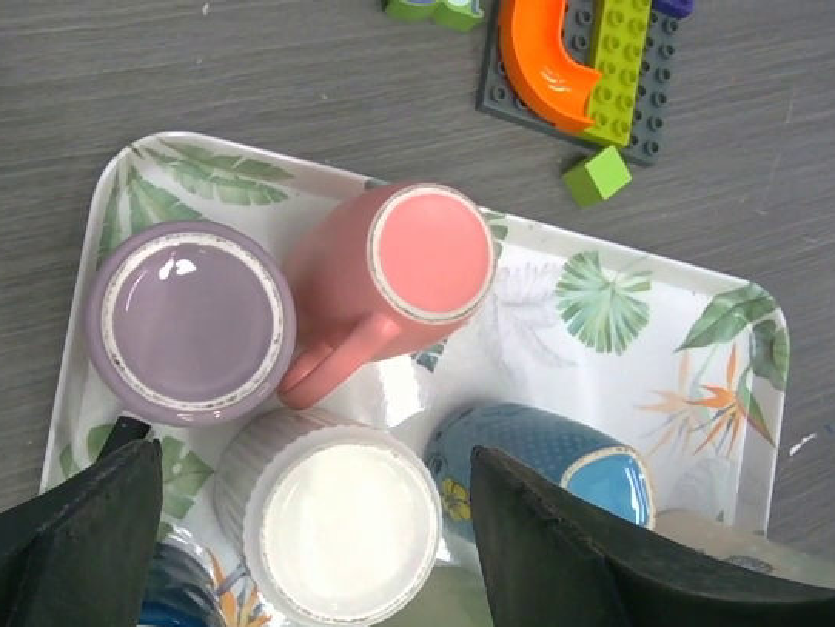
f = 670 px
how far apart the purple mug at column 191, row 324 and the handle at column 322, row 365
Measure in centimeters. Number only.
6.1
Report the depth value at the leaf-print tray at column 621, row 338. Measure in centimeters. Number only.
41.8
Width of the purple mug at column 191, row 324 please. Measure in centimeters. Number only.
8.1
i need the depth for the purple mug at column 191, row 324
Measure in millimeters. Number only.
260
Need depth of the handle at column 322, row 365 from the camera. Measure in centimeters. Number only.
29.0
